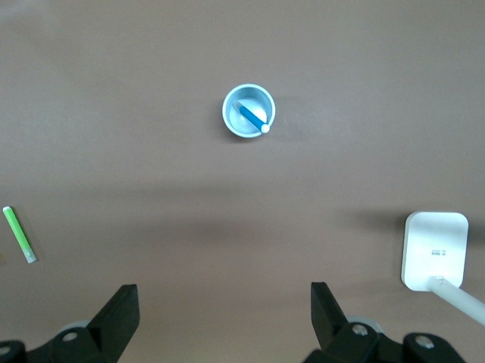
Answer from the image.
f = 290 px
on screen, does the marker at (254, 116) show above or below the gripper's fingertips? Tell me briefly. The marker at (254, 116) appears above the gripper's fingertips in the image.
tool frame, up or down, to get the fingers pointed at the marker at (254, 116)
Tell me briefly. You'd move up.
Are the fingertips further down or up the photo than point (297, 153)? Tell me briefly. In the photo, the fingertips appear further down.
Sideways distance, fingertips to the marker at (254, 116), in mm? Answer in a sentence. Compared with the fingertips, the marker at (254, 116) sits off to the side by 32 millimeters to the right.
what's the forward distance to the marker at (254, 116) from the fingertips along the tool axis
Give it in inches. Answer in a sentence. Ignoring sideways offset, the marker at (254, 116) is ahead of the fingertips along the gripper's axis by 15.1 inches.
